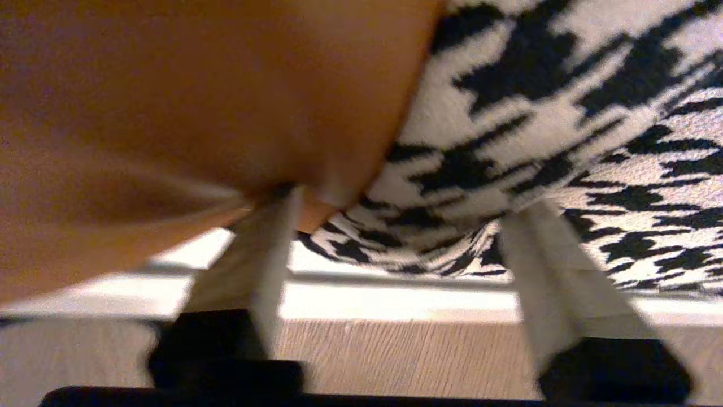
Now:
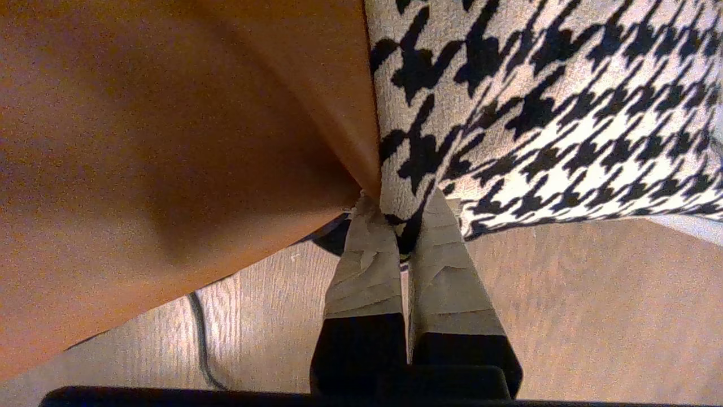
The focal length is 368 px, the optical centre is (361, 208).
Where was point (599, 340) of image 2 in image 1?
out of view
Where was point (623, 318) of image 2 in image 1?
out of view
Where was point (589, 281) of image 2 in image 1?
out of view
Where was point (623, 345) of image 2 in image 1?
out of view
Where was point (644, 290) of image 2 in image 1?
out of view
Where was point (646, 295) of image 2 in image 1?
out of view
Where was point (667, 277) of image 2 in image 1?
out of view
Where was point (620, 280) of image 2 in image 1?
out of view
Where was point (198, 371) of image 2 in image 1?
out of view
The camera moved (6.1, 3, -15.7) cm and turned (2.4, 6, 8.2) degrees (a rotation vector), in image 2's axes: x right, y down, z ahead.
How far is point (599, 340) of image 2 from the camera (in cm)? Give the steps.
Same point in image 1: out of view, so can't triangulate
Depth ≈ 78.9 cm
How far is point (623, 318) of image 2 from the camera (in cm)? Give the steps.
Same point in image 1: out of view, so can't triangulate
Depth ≈ 80.5 cm
